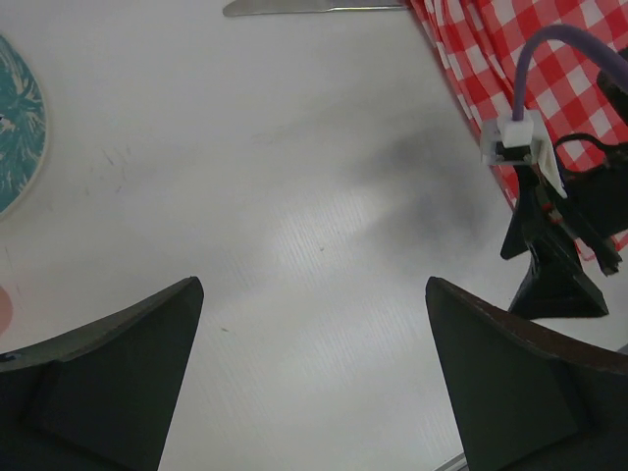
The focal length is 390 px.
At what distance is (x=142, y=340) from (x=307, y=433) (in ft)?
1.233

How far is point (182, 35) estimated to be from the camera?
388mm

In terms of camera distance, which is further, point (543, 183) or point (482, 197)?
point (482, 197)

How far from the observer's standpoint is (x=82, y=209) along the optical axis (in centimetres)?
37.6

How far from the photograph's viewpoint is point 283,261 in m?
0.414

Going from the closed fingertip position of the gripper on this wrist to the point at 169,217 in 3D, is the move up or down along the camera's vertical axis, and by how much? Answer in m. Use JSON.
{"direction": "up", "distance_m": 0.049}

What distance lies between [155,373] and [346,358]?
0.347m

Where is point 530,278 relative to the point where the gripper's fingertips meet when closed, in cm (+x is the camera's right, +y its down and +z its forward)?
(19.7, 0.8, 17.0)

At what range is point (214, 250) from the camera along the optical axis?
1.316 ft

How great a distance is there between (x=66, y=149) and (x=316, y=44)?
278 mm

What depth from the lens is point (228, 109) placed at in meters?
0.399

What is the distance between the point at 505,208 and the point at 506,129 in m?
0.208

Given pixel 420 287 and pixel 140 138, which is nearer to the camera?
pixel 140 138

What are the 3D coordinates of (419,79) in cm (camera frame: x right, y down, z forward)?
(13.7, -19.7, 43.9)

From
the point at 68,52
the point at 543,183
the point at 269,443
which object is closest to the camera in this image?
the point at 543,183

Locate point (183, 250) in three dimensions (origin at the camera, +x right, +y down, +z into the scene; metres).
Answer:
(-0.121, 0.002, 0.396)

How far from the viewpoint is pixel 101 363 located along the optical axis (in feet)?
0.274

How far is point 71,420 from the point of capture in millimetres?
74

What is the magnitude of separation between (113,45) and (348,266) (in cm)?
32.8

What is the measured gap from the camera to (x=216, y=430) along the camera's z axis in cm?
40.9

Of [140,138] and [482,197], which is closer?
[140,138]

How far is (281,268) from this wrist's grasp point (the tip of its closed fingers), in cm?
26.6

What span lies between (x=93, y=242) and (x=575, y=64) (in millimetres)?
611

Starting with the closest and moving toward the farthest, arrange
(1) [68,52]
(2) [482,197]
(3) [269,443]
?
(1) [68,52], (3) [269,443], (2) [482,197]

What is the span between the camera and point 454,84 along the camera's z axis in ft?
1.445

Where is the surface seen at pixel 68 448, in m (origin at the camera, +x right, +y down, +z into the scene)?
(-0.044, 0.038, 0.074)

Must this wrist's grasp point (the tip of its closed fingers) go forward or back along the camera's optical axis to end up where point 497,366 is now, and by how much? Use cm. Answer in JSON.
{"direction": "back", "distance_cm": 6.0}
